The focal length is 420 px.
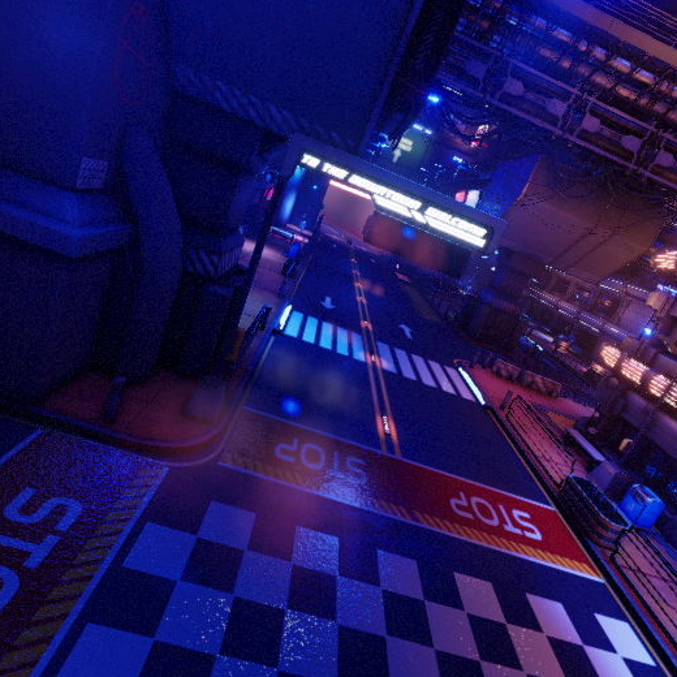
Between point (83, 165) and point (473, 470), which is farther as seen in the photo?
point (473, 470)

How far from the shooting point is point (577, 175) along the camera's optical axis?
85.3 feet

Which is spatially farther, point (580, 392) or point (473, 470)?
point (580, 392)

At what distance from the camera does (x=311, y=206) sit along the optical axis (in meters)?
57.0

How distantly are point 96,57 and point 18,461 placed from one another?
7460mm

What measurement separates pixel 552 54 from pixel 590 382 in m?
24.7

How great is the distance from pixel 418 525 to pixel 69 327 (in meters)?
9.22

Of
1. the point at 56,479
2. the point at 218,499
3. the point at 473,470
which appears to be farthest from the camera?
the point at 473,470

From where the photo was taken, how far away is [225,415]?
11341 millimetres

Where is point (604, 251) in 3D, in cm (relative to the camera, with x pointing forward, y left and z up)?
(2879, -1929, 629)

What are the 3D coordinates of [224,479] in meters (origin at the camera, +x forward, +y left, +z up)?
(9.54, 2.47, -3.06)

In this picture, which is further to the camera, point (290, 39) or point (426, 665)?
point (290, 39)

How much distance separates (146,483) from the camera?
8.69 m

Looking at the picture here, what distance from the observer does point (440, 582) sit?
29.9ft

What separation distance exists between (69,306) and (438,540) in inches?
385

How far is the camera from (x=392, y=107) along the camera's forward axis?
9.48m

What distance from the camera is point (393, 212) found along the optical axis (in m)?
9.37

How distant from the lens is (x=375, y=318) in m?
27.6

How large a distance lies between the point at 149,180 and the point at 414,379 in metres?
14.1

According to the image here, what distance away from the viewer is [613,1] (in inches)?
2385

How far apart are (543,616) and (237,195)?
12.9m

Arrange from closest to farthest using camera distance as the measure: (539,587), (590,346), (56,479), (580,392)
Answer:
(56,479), (539,587), (580,392), (590,346)

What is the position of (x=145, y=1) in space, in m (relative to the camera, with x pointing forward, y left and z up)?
(7.87, 3.78, 6.61)
